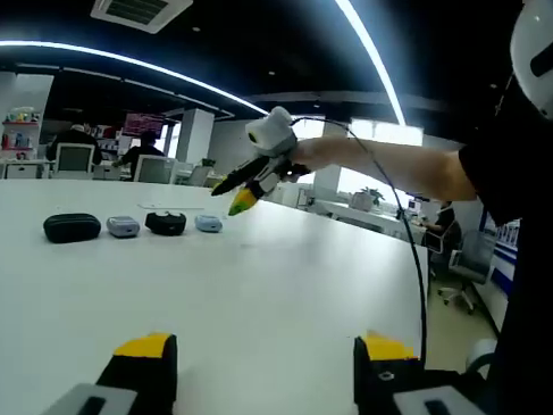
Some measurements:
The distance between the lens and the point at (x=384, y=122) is 179.6 inches.
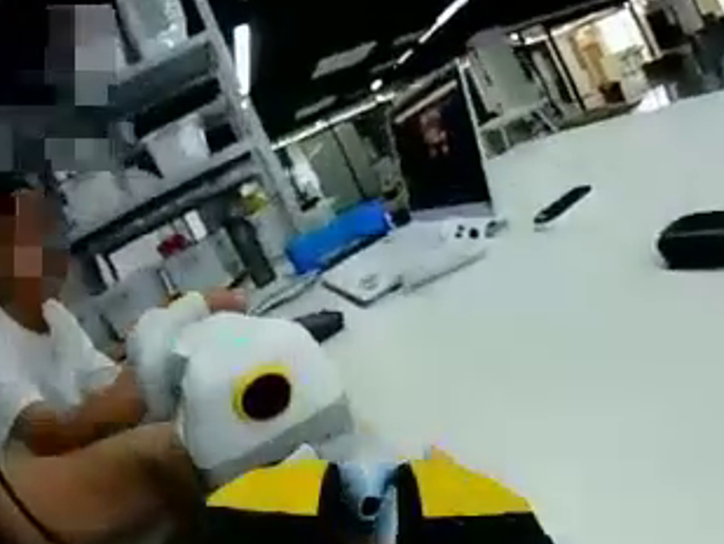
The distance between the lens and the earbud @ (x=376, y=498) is 4.5 inches.
